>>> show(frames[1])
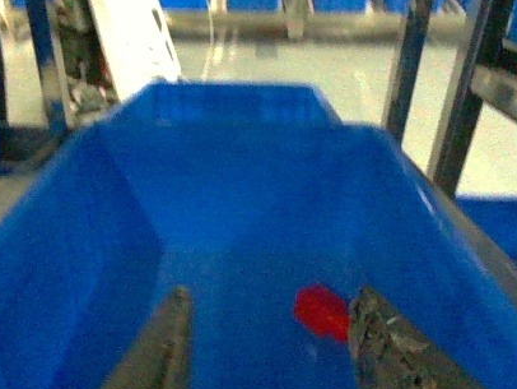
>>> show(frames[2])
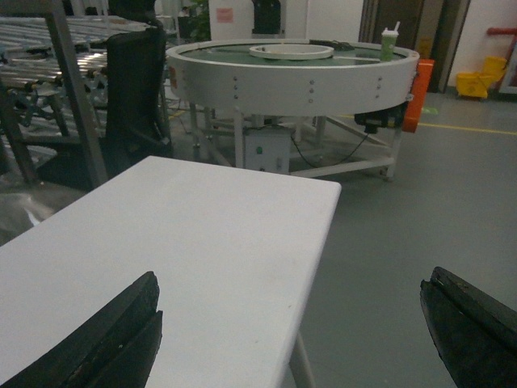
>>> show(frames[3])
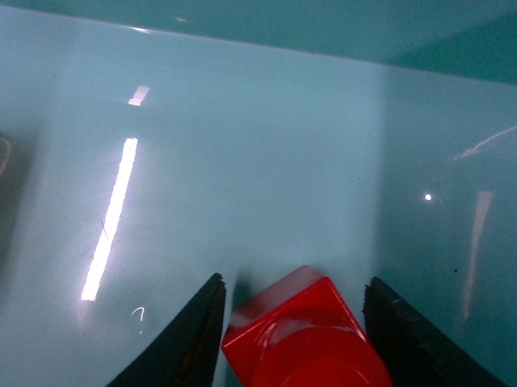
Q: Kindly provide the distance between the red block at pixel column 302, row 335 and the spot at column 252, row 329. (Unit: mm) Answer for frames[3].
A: Taking depth into account, the red block at pixel column 302, row 335 and the spot at column 252, row 329 are 15 mm apart.
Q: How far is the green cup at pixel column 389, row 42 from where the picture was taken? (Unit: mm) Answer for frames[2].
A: The depth at the green cup at pixel column 389, row 42 is 1892 mm.
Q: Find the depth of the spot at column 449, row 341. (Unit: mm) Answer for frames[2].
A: Seen from the camera, the spot at column 449, row 341 lies at a depth of 92 mm.
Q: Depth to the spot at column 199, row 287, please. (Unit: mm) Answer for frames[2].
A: The range from the camera to the spot at column 199, row 287 is 451 mm.
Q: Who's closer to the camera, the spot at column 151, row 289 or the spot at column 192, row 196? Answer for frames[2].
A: Looking at the spot at column 151, row 289 and the spot at column 192, row 196, what sits nearer the lens is the spot at column 151, row 289.
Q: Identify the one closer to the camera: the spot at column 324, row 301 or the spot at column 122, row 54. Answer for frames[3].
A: The nearer to the camera, of the spot at column 324, row 301 and the spot at column 122, row 54, is the spot at column 324, row 301.
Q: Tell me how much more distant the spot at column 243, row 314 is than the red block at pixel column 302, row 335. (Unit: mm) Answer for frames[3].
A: The spot at column 243, row 314 sits deeper in the scene than the red block at pixel column 302, row 335, by 21 mm.
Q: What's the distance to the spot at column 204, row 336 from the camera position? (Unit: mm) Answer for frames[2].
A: Measured from the camera, the spot at column 204, row 336 is 381 mm away.
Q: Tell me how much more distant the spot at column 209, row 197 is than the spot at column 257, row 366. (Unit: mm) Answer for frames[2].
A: The spot at column 209, row 197 is farther from the camera than the spot at column 257, row 366 by 323 mm.
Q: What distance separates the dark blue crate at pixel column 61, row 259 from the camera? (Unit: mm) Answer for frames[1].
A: The z-distance from the camera to the dark blue crate at pixel column 61, row 259 is 437 mm.
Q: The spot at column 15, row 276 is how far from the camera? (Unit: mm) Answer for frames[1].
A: By my estimate, the spot at column 15, row 276 is 349 mm from the camera.
